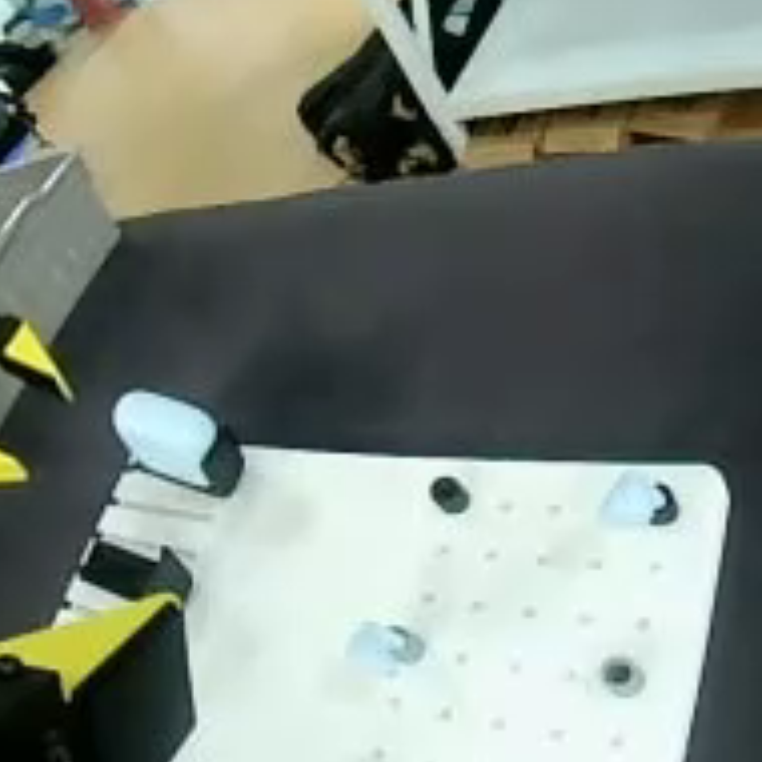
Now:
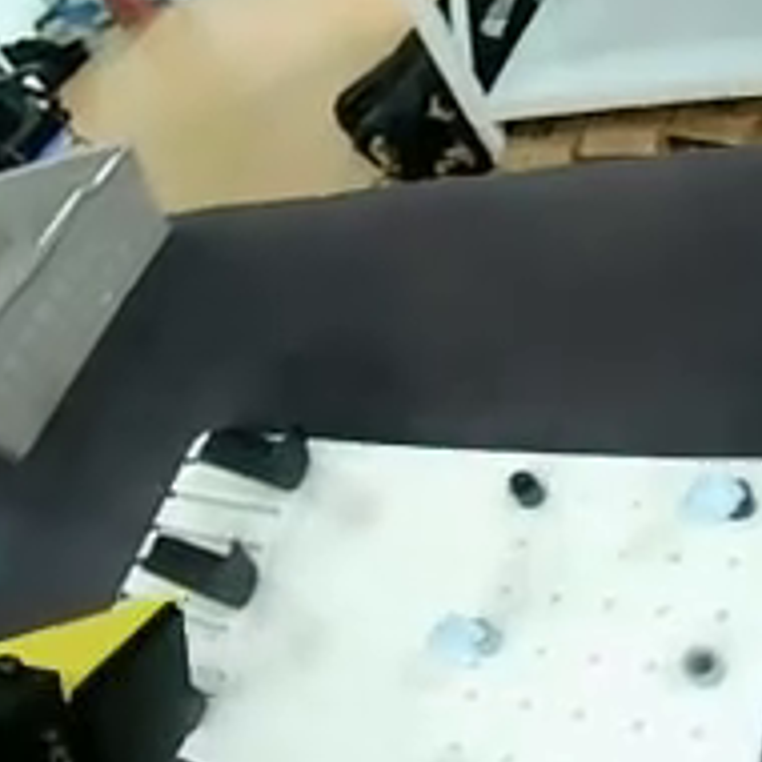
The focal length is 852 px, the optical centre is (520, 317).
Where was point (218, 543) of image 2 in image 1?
[152, 550]
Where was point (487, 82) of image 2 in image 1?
[449, 80]
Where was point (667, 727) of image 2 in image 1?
[586, 737]
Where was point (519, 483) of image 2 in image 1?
[442, 489]
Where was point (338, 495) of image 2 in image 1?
[272, 501]
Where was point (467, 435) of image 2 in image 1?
[402, 440]
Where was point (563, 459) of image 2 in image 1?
[488, 464]
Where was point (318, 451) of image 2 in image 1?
[254, 457]
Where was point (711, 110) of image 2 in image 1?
[671, 106]
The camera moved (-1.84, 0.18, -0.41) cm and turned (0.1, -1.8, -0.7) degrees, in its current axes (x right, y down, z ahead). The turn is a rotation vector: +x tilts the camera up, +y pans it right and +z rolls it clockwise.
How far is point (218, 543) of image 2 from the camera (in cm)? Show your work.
Match in image 1: (152, 550)
Lens distortion: too large to triangulate
Depth by eye ≈ 36.5 cm
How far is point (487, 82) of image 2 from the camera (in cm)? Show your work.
Match in image 1: (449, 80)
Lens distortion: too large to triangulate
Depth by eye ≈ 176.7 cm
